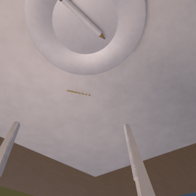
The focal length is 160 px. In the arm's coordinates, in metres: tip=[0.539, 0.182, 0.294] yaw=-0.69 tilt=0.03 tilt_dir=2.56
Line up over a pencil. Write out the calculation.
Pencil: pixel (82, 18)
Spot straight below the gripper: (84, 23)
Error right in the image ~ -0.003 m
Error up in the image ~ 0.014 m
Image right, in the arm's axes = (cos(yaw), sin(yaw)) = (cos(-0.69), sin(-0.69)) = (0.771, -0.637)
Image up, in the arm's axes = (-sin(yaw), cos(yaw)) = (0.637, 0.771)
Move = error right * image right + error up * image up = -0.003 * (0.771, -0.637) + 0.014 * (0.637, 0.771) = (0.007, 0.013) m
New position = tip + move = (0.539, 0.182) + (0.007, 0.013) = (0.546, 0.195) m
Length of the move = sqrt(0.007**2 + 0.013**2) = 0.015 m
Lined up before moving (within 0.02 m)? 0.015 < 0.02, so yes
